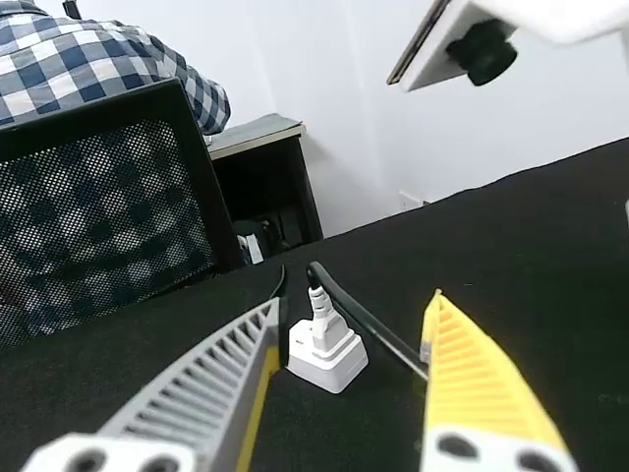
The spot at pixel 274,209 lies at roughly 159.2 cm from the camera.
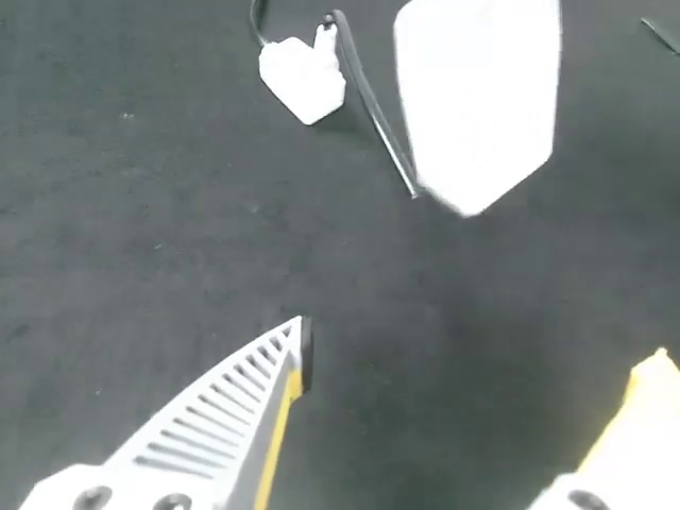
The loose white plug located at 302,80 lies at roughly 26.7 cm from the camera.
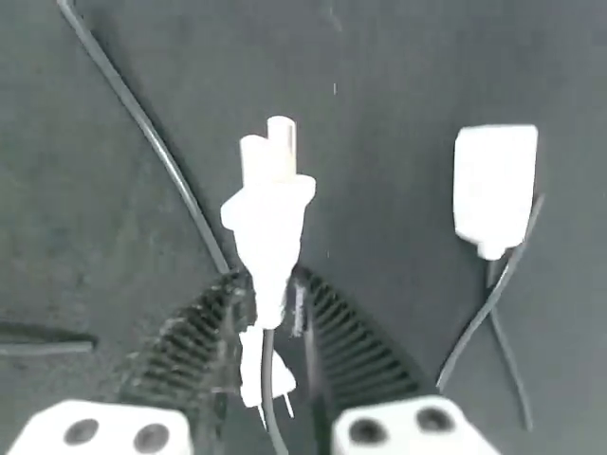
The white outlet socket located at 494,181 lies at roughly 17.5 cm from the camera.
